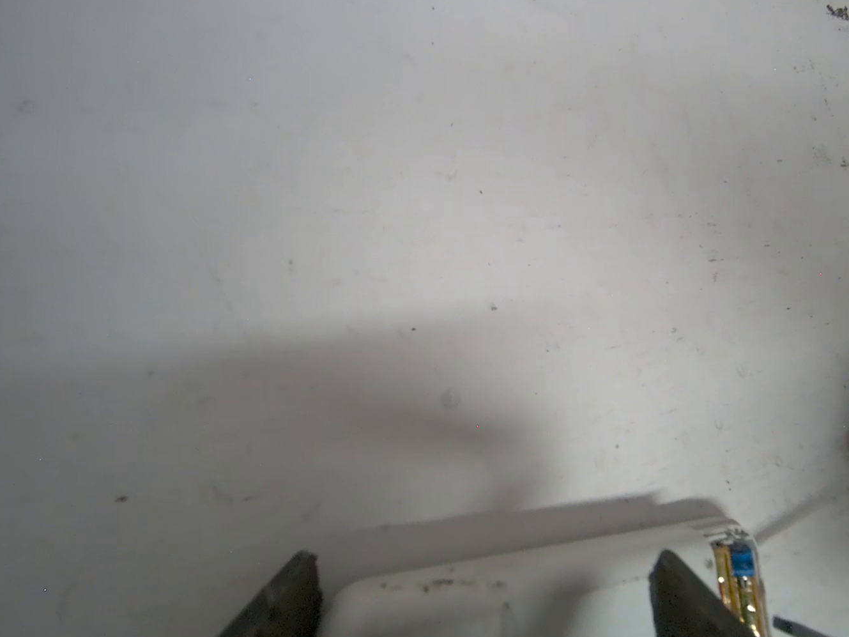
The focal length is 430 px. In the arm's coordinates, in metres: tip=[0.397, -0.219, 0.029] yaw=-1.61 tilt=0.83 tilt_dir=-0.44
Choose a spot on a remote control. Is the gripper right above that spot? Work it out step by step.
Remote control: pixel (469, 635)
Spot straight below the gripper: (472, 570)
Error right in the picture ≈ -0.001 m
Error up in the picture ≈ -0.012 m
Picture right, in the arm's axes = (cos(yaw), sin(yaw)) = (cos(-1.61), sin(-1.61)) = (-0.039, -0.999)
Picture up, in the arm's axes = (-sin(yaw), cos(yaw)) = (0.999, -0.039)
Move = error right × picture right + error up × picture up = -0.001 × (-0.039, -0.999) + (-0.012) × (0.999, -0.039) = (-0.012, 0.001) m
Target = tip + move = (0.397, -0.219) + (-0.012, 0.001) = (0.385, -0.218) m
Length of the move = √((-0.012)² + 0.001²) = 0.012 m
Lined up (within 0.02 m)? 0.012 < 0.02, so yes
